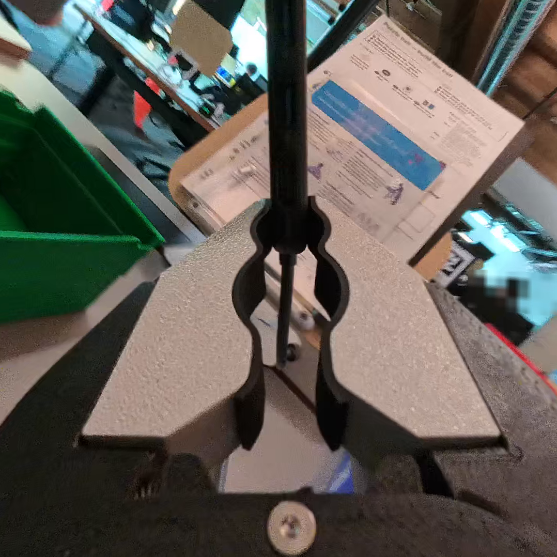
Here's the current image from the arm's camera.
need distance point (295,442) to point (205,148)
In centimeters, please. A rough figure will do. Digits only.
Answer: 38
Work out whether point (225,453) or point (295,442) is the more distant one.
Answer: point (295,442)
whats closer to the camera point (151,341) or point (420,269)
Answer: point (151,341)
Report the depth value at point (205,148). In centimeters, please. A rough figure will do. Digits only.
Answer: 55
